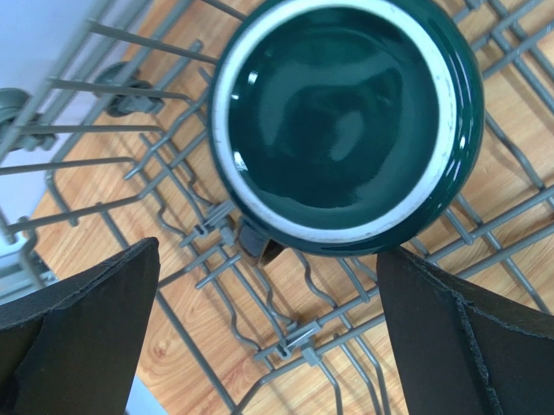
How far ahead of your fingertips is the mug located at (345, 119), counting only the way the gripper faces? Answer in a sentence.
Along the tool axis, the mug located at (345, 119) sits beyond the tool tip by 0.9 cm.
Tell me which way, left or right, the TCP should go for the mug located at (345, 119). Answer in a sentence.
Relative to my fingers, the mug located at (345, 119) is on my right.
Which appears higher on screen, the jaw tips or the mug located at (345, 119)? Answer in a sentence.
The mug located at (345, 119) is higher in the image.
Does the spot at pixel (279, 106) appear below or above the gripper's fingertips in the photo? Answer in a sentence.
The spot at pixel (279, 106) appears above the gripper's fingertips in the photo.
